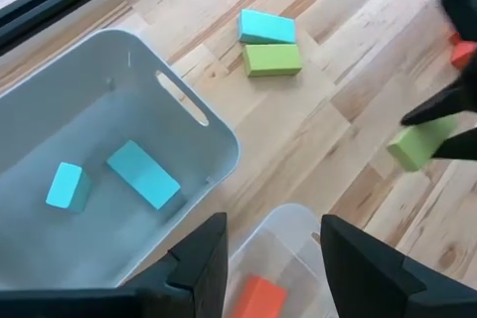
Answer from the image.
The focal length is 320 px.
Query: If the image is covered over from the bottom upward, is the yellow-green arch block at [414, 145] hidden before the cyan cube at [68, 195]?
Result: no
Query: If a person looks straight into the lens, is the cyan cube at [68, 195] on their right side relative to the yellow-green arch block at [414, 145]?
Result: yes
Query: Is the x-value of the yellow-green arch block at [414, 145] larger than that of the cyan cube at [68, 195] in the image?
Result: yes
